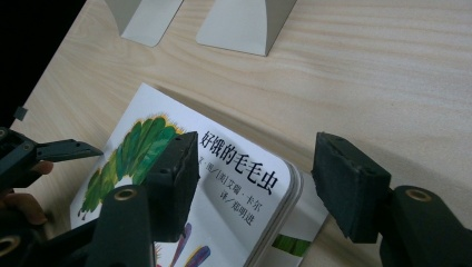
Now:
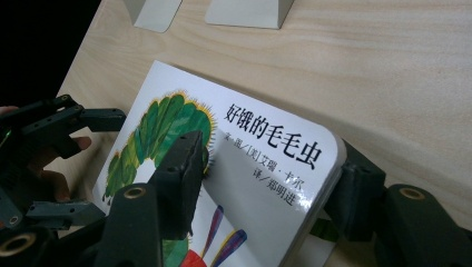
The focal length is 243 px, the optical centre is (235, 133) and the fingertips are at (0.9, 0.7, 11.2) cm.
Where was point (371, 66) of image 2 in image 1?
[342, 95]
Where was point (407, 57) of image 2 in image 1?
[370, 90]
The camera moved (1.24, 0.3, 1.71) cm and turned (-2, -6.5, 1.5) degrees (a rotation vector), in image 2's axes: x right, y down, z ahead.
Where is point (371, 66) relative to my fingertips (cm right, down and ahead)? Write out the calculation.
Match in image 1: (342, 95)
Lens distortion: small
Corrected for the turn = (342, 95) rotated by (2, 6.5, -1.5) degrees = (376, 80)
Disparity in y = 80 − 66 = 14 px
Pixels from centre = 80 − 133 = -53 px
Depth = (focal length × move down − pixels from centre × move ahead) / disparity = (243 × 0.3 − (-53) × 1.71) / 14 = (72.9 − (-90.63)) / 14 = 163.53 / 14 = 11.7 cm
Right of the camera = (x − centre x) × depth / focal length = (371 − 235) × 11.7 / 243 = 6.5 cm
Down from the camera = (y − centre y) × depth / focal length = (66 − 133) × 11.7 / 243 = -3.2 cm
From the fingertips = (right, down, depth) − fingertips = (6.5, -3.2, 11.7) − (0.9, 0.7, 11.2) = (5.6, -3.9, 0.5) cm
Would closing now pinch that exact spot? no
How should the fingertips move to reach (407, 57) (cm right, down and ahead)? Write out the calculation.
Match in image 1: (370, 90)
Lens distortion: small, but the shift is too small to rely on once the turn is undone
Depth ≈ 10.2 cm
Right of the camera = (x − centre x) × depth / focal length = (407 − 235) × 10.2 / 243 = 7.2 cm
Down from the camera = (y − centre y) × depth / focal length = (57 − 133) × 10.2 / 243 = -3.2 cm
From the fingertips = (right, down, depth) − fingertips = (7.2, -3.2, 10.2) − (0.9, 0.7, 11.2) = (6.3, -3.9, -1.0) cm
Would closing now pinch that exact spot? no
